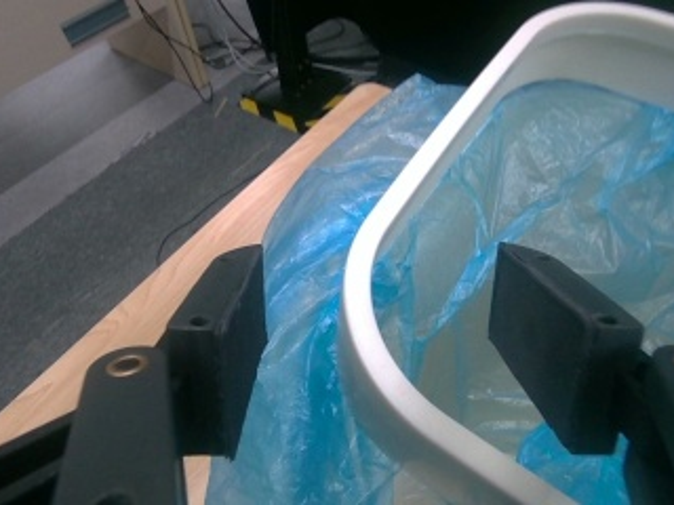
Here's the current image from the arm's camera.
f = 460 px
**Question:** Which one is less deep in the scene, the crinkled blue bag at pixel (622, 190) or the surface at (150, 127)?
**Answer:** crinkled blue bag at pixel (622, 190)

**Question:** Which one is less deep in the scene, the surface at (123, 228) or the surface at (388, 152)?
**Answer:** surface at (388, 152)

**Question:** Which one is less deep in the scene, the surface at (165, 150) or the surface at (226, 53)?
**Answer:** surface at (165, 150)

**Question:** Which one is less deep in the scene, the surface at (430, 28) or the surface at (649, 144)?
**Answer:** surface at (649, 144)

**Question:** Next, the distance between the surface at (430, 28) and the surface at (226, 53). Measure in m. Leave out the unit.
**Answer:** 0.85

